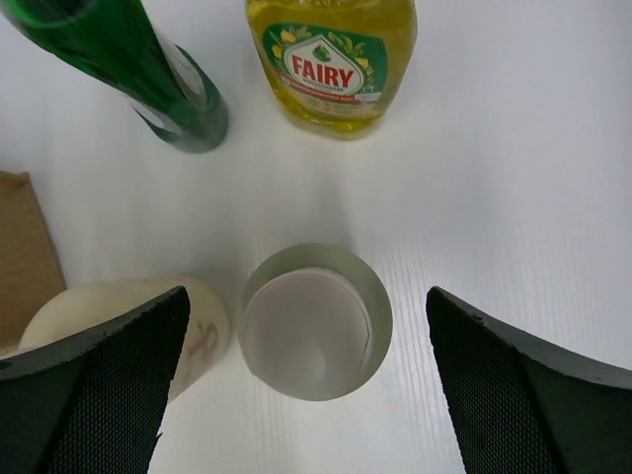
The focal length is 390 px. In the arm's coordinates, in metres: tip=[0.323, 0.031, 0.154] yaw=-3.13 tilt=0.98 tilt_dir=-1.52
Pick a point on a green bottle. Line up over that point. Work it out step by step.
Green bottle: pixel (109, 39)
Spot straight below the gripper: (306, 292)
Gap right in the image ~ -0.085 m
Gap up in the image ~ 0.105 m
Image right, in the arm's axes = (cos(yaw), sin(yaw)) = (cos(-3.13), sin(-3.13)) = (-1.000, -0.012)
Image up, in the arm's axes = (-sin(yaw), cos(yaw)) = (0.012, -1.000)
Move = gap right * image right + gap up * image up = -0.085 * (-1.000, -0.012) + 0.105 * (0.012, -1.000) = (0.086, -0.104) m
Goal = tip + move = (0.323, 0.031) + (0.086, -0.104) = (0.409, -0.073) m
Distance to move = sqrt(0.086**2 + (-0.104)**2) = 0.135 m
Lined up before moving (within 0.02 m)? 0.135 >= 0.02, so no
